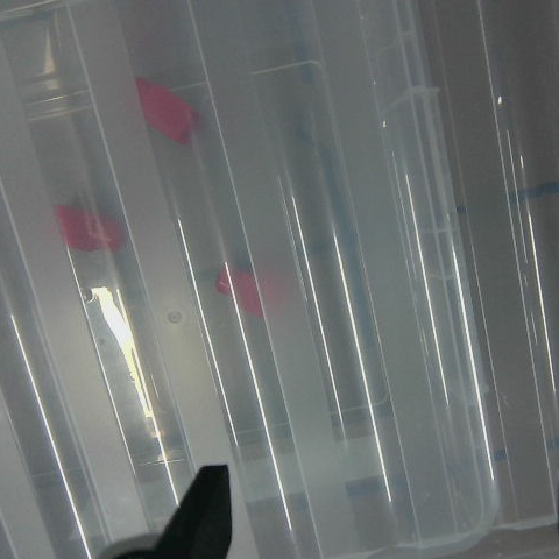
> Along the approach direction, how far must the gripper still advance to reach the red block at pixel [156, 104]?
Looks like 304 millimeters.
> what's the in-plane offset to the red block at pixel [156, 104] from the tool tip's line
175 millimeters left and 177 millimeters up to line up with the red block at pixel [156, 104].
